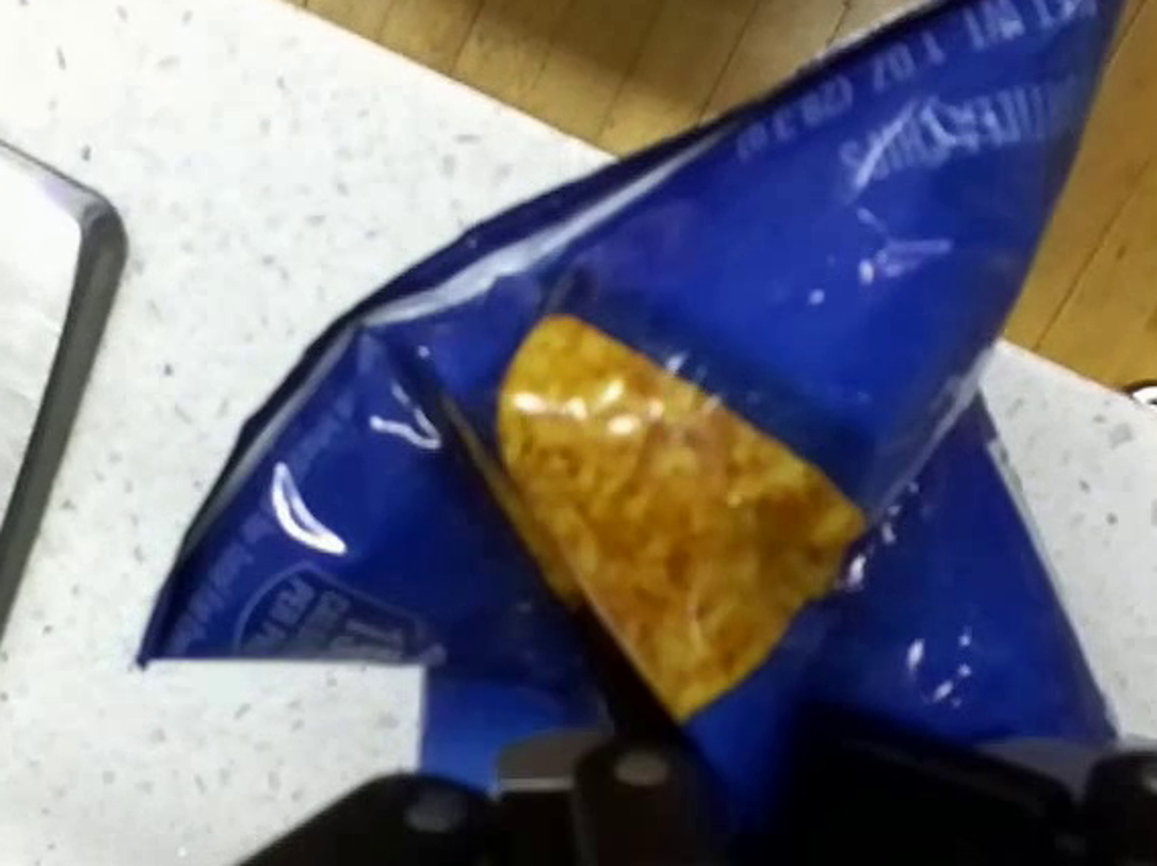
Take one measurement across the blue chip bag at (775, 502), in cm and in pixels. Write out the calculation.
Physical span: about 6.0 cm
Endpoints: (600, 170), (887, 714)
Span in pixels = sqrt((887 - 600)^2 + (714 - 170)^2) = 615 px
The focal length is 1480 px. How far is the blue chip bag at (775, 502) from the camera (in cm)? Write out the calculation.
Distance from the camera = focal length * physical span / span in pixels = 1480 * 6.0 / 615 = 14.4 cm
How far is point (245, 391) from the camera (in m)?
0.267
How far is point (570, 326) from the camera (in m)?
0.136
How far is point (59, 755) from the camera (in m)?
0.292
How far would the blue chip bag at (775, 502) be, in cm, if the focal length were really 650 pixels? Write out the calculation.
Distance from the camera = focal length * physical span / span in pixels = 650 * 6.0 / 615 = 6.3 cm
